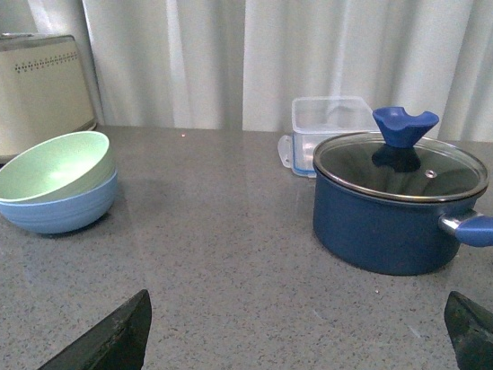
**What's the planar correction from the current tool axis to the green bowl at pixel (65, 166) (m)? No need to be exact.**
0.26 to the left, 0.10 down

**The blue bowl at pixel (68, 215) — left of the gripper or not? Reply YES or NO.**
YES

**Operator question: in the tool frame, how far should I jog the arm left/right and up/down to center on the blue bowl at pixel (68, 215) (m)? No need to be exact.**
0.21 to the left, 0.11 down

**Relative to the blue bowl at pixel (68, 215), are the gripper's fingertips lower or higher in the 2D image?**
lower

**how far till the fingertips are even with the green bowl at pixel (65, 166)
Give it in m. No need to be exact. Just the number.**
0.35

